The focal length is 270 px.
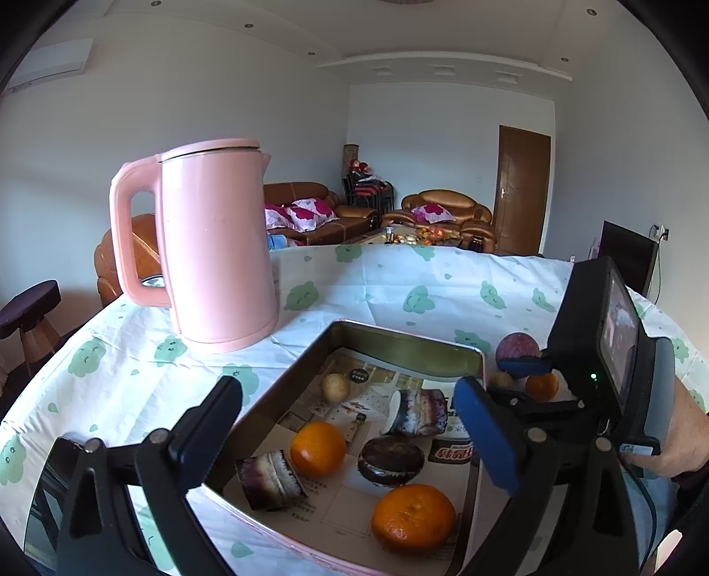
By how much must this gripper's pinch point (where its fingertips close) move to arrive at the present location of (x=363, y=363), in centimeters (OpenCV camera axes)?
(1.7, 2.6, 14.2)

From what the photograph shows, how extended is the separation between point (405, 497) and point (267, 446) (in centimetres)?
11.1

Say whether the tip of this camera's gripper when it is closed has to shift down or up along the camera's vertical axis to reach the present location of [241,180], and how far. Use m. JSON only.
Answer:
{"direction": "up", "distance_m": 0.158}

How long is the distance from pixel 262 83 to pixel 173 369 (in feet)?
11.404

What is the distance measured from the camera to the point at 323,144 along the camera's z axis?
3642 millimetres

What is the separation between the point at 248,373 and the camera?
0.256 m

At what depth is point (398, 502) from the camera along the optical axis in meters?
0.116

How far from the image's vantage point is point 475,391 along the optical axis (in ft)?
0.307

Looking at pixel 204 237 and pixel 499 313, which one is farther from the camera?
pixel 499 313

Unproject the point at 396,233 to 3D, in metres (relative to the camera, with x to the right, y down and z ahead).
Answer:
(0.421, -0.592, 2.215)

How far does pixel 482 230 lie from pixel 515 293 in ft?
10.223

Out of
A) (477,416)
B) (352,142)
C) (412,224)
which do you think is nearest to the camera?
(477,416)

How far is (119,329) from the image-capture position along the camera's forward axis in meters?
0.266

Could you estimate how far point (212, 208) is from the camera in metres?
0.228

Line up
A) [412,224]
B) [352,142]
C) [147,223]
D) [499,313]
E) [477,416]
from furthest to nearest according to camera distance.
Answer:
[352,142] > [412,224] > [147,223] > [499,313] > [477,416]

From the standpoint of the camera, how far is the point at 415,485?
0.417 ft

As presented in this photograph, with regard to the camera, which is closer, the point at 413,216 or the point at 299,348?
the point at 299,348

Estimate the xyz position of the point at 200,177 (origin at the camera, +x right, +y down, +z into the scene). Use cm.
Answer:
(-13.9, -12.0, 21.0)

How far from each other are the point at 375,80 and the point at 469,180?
233.0 cm

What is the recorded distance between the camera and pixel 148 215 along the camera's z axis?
3.501ft

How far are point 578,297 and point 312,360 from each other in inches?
8.34

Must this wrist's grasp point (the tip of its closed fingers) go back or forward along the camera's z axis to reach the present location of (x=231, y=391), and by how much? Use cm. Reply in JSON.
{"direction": "back", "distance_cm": 3.4}

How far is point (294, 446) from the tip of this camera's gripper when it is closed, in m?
0.071

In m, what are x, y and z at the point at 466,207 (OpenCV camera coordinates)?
(1.705, -1.374, 3.436)

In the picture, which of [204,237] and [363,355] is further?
[363,355]

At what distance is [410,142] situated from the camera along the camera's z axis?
147.87 inches

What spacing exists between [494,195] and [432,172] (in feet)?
3.477
